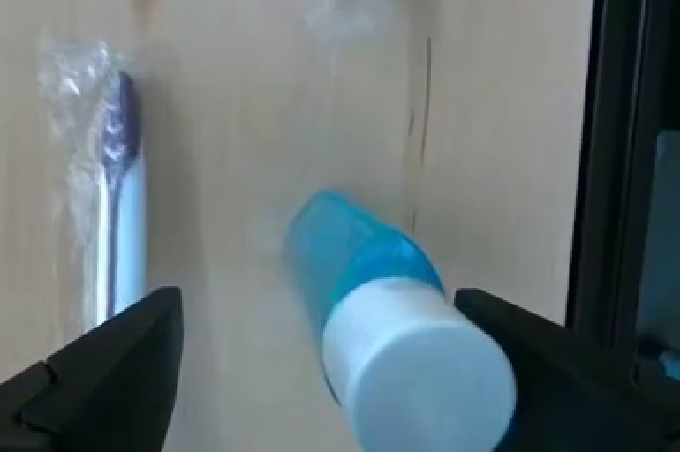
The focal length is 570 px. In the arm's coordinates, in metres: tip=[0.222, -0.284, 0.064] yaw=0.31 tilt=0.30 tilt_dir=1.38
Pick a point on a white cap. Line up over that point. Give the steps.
White cap: pixel (392, 345)
Spot straight below the gripper: (318, 318)
Offset right in the picture ≈ 0.001 m
Offset up in the picture ≈ 0.006 m, ignoring height (the point only appears below the landing spot because of the viewpoint)
Picture right, in the arm's axes = (cos(yaw), sin(yaw)) = (cos(0.31), sin(0.31)) = (0.952, 0.305)
Picture up, in the arm's axes = (-sin(yaw), cos(yaw)) = (-0.305, 0.952)
Move = offset right × picture right + offset up × picture up = 0.001 × (0.952, 0.305) + 0.006 × (-0.305, 0.952) = (-0.001, 0.006) m
Goal = tip + move = (0.222, -0.284) + (-0.001, 0.006) = (0.221, -0.278) m
Length of the move = √((-0.001)² + 0.006²) = 0.006 m
Lined up to begin with (within 0.02 m)? 0.006 < 0.02, so yes
